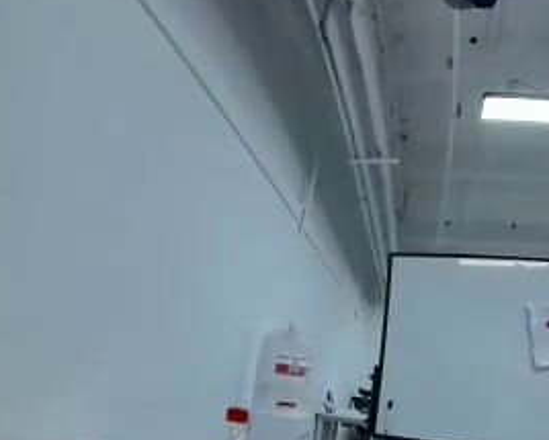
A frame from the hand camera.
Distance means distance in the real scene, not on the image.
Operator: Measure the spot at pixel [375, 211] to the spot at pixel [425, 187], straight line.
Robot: 50.6 inches.
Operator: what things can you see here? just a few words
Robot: wall, ceiling pipes, light, framed white board, clear containers, bottle with red cap
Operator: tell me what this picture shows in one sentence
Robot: it's a tilted view looking up in a room with a big pale wall, pipes along the ceiling, a lit ceiling light, and a black-framed white board on the right.
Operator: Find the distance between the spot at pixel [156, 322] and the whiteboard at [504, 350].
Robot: 52.3 inches.
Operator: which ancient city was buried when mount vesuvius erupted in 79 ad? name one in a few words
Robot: pompeii
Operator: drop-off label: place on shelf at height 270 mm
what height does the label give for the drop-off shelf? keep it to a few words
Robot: 270 mm
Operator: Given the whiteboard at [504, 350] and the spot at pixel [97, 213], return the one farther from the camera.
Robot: The whiteboard at [504, 350].
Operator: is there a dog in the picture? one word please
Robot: no
